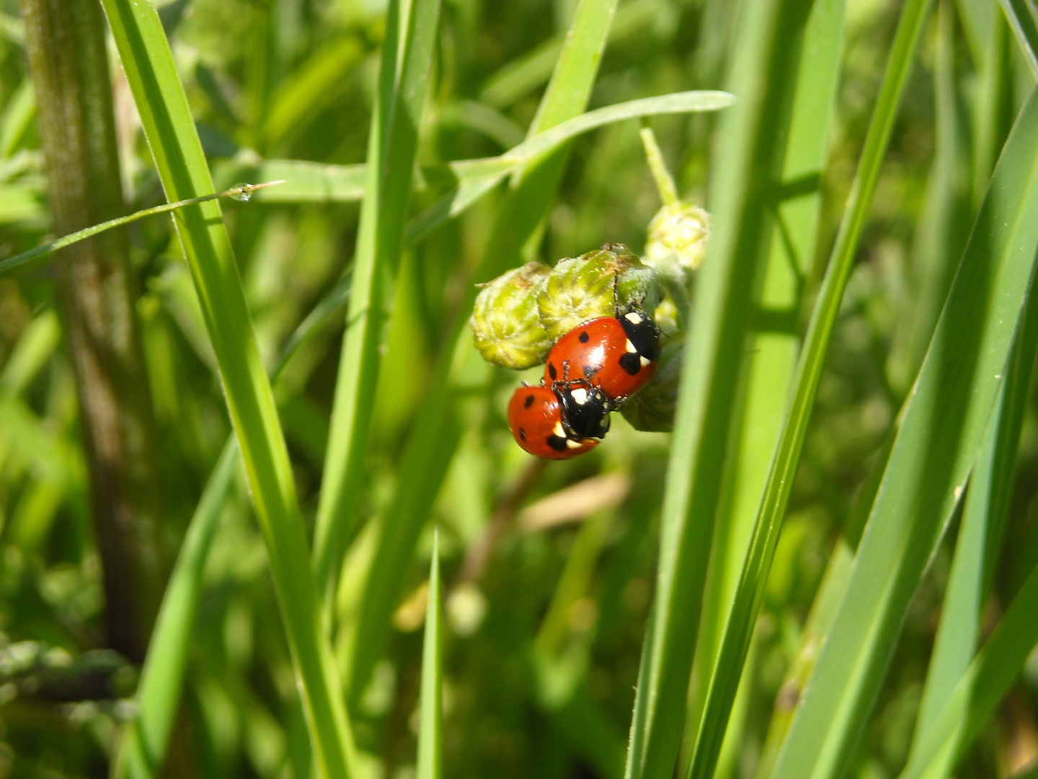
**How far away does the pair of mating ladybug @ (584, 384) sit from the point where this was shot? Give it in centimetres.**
7.6 cm

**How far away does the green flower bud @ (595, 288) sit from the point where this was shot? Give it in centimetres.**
6.8 cm

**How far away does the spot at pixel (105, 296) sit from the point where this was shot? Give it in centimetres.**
7.7 cm

